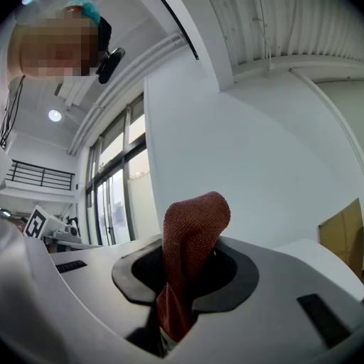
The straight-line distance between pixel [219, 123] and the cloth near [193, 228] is 1.179 meters.
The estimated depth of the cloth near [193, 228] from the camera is 0.067 meters.
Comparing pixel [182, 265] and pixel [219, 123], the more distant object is pixel [219, 123].
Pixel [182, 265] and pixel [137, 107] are 3.892 meters apart.
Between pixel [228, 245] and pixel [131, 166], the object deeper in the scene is pixel [131, 166].
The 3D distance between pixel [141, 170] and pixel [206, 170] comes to 1.442 meters.
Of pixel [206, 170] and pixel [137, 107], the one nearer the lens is pixel [206, 170].
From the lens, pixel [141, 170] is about 1.999 meters away.
